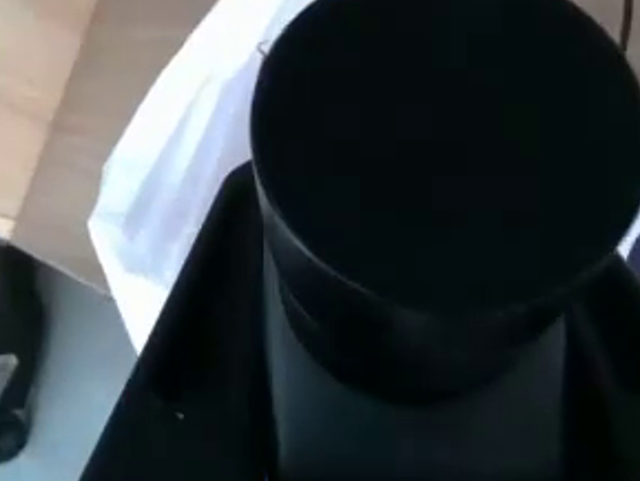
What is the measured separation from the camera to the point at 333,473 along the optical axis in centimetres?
8.3

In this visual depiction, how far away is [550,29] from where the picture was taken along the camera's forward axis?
6.7 centimetres

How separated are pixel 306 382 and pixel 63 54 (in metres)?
0.81

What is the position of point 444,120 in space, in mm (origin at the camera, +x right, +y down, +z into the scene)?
(11, -11, 64)

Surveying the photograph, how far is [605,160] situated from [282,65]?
0.03 m

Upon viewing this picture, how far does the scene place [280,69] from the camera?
6.6 cm

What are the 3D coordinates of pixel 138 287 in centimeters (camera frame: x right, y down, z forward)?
(-12.0, 3.0, 47.7)

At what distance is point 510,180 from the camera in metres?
0.06

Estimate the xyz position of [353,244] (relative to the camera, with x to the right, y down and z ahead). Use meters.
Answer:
(0.003, 0.000, 0.060)

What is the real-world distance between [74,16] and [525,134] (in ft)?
2.73

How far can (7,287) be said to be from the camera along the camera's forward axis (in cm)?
209.8

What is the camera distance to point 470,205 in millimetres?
62

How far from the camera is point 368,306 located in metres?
0.06

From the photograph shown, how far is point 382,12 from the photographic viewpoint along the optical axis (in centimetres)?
6.7

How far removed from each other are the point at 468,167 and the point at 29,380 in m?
2.28

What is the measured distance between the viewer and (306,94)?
2.55 inches

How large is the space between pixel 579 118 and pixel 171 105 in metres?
0.47

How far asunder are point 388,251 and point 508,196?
1.2cm
